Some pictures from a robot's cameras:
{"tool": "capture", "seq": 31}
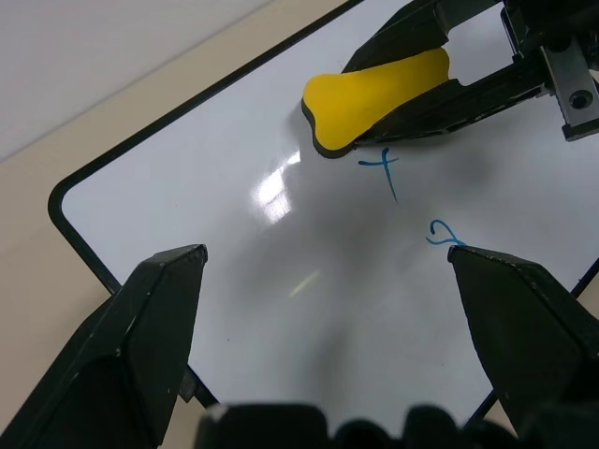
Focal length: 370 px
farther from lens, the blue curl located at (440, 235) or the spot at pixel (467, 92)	The blue curl located at (440, 235).
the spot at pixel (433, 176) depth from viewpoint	18.8cm.
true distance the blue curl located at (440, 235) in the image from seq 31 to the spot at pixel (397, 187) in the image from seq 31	3.2cm.
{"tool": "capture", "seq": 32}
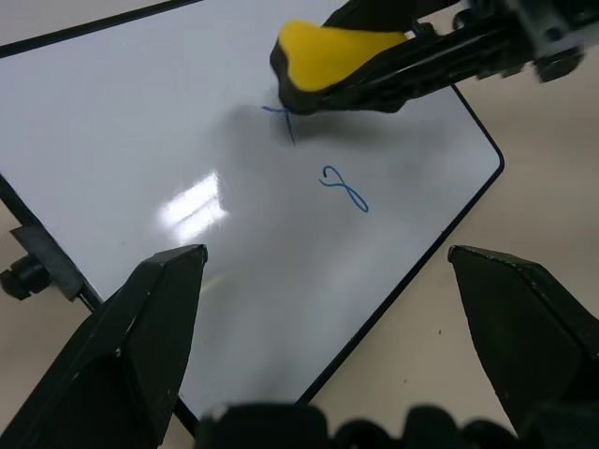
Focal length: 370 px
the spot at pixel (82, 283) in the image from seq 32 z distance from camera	14.1cm.
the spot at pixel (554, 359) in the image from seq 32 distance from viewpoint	6.5cm.
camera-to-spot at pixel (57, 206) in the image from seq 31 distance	15.2cm.
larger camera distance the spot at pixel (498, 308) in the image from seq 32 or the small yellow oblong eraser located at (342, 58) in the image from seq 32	The small yellow oblong eraser located at (342, 58) in the image from seq 32.
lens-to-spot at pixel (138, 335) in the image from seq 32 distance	6.3cm.
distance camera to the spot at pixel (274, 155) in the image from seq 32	19.6cm.
